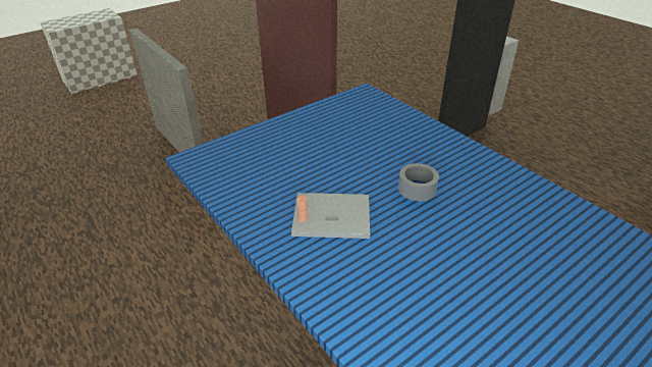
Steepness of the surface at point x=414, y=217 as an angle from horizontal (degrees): 0
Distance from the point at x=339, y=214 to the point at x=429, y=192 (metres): 0.242
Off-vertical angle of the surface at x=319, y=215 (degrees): 90
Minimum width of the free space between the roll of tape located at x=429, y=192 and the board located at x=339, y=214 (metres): 0.088
